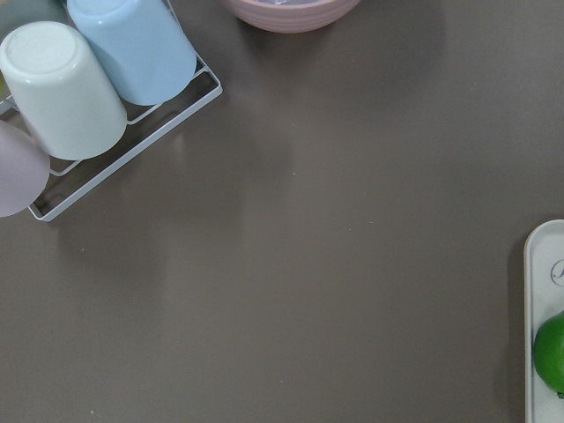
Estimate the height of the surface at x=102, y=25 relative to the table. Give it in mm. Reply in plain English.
Measured up from the table, the surface at x=102, y=25 is at 155 millimeters.
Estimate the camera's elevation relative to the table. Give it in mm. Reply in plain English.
The lens's height over the table is 401 millimeters.
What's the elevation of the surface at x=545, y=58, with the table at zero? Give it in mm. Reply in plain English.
Measured up from the table, the surface at x=545, y=58 is at 0 millimeters.
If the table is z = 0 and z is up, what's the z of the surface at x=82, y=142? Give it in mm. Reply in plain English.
Measured up from the table, the surface at x=82, y=142 is at 104 millimeters.
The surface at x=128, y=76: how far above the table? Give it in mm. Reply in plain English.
Measured up from the table, the surface at x=128, y=76 is at 114 millimeters.
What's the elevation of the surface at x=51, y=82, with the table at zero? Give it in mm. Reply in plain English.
Relative to the table, the height of the surface at x=51, y=82 is 153 millimeters.
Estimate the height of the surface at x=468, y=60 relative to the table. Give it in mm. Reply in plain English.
The surface at x=468, y=60 is 0 millimeters above the table.
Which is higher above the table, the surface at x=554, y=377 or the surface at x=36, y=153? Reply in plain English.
The one that's higher is the surface at x=36, y=153.
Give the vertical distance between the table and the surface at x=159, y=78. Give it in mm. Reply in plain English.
The surface at x=159, y=78 is 104 millimeters above the table.
